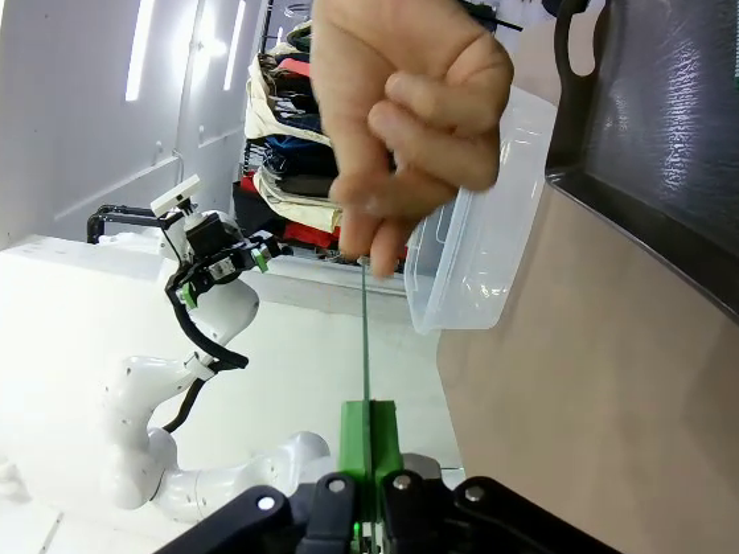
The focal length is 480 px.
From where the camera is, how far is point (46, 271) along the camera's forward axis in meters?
1.780

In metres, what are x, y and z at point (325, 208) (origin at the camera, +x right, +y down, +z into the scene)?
(-0.165, -0.261, 1.792)

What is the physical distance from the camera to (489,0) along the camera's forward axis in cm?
336.1

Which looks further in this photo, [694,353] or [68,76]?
[68,76]

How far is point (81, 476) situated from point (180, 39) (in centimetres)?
333.9

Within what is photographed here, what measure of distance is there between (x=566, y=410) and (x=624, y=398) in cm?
8.8

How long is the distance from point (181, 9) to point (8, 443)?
342.3 cm

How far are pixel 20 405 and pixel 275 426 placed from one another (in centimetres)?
152.0

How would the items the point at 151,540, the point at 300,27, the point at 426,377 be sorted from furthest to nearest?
the point at 151,540 → the point at 426,377 → the point at 300,27

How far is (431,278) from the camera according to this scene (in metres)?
0.720

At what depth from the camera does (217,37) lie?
430.0 centimetres

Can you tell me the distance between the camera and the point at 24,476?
234.1 centimetres

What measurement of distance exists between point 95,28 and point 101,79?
344 millimetres

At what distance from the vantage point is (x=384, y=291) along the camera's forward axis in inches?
83.96

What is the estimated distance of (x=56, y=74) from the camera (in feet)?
6.181

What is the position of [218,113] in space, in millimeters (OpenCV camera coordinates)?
(-1716, -1891, 5071)

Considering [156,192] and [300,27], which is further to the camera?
[156,192]

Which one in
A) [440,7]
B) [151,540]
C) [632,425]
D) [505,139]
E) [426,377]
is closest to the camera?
[440,7]

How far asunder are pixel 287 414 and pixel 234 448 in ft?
1.214

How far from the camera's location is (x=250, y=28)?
5433 mm

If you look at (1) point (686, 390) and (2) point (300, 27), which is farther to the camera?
(2) point (300, 27)

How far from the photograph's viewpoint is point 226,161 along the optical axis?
586.5 centimetres

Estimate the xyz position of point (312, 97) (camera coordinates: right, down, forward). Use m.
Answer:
(-0.205, -0.656, 1.649)
